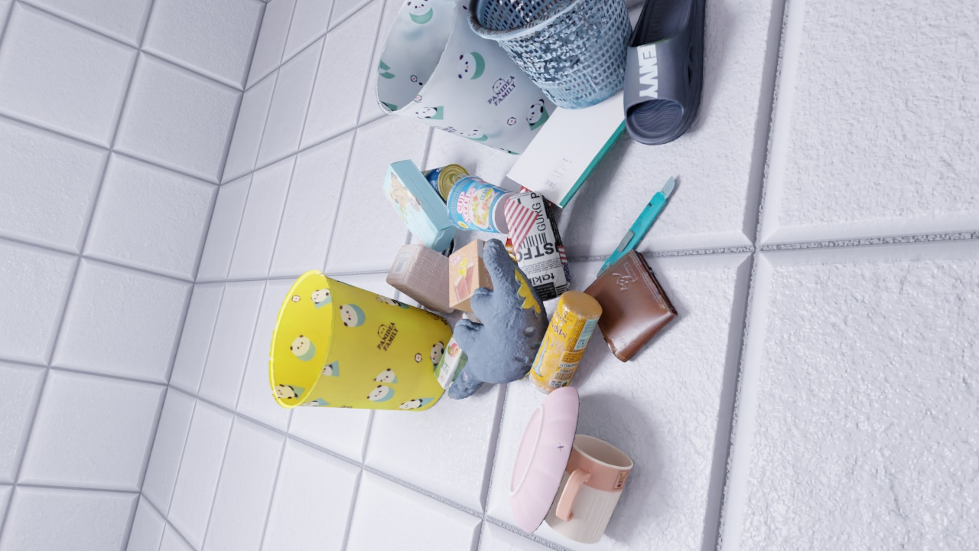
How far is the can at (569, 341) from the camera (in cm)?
95.1
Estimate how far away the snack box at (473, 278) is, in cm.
113.1
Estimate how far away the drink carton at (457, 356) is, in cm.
117.1
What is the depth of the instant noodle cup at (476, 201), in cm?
118.3
